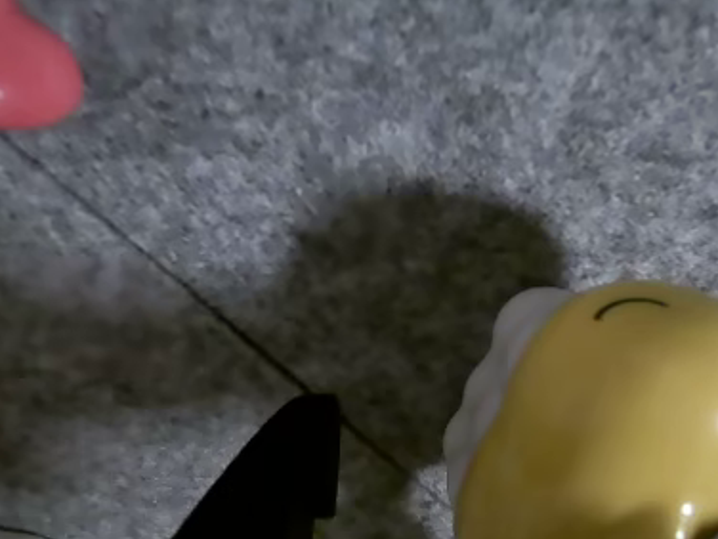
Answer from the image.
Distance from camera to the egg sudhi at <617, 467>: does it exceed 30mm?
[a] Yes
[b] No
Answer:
a
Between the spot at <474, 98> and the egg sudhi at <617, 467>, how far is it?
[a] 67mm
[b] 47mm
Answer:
a
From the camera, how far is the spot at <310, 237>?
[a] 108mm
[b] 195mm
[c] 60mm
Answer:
a
